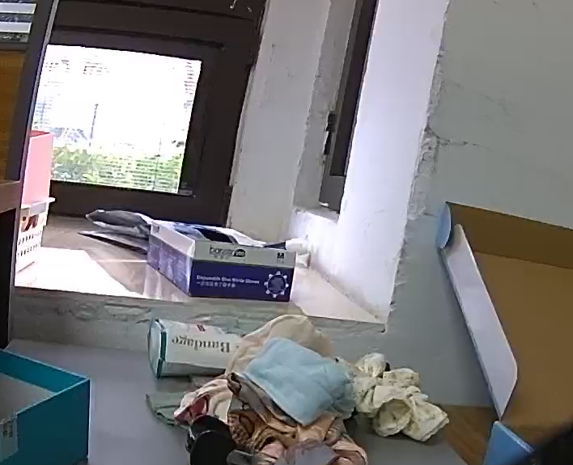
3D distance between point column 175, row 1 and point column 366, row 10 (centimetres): 50
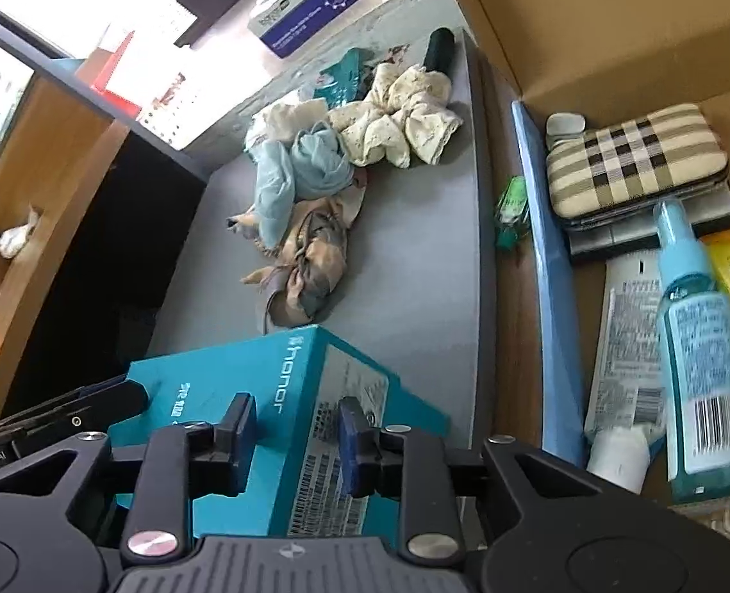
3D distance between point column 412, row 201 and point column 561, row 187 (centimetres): 12
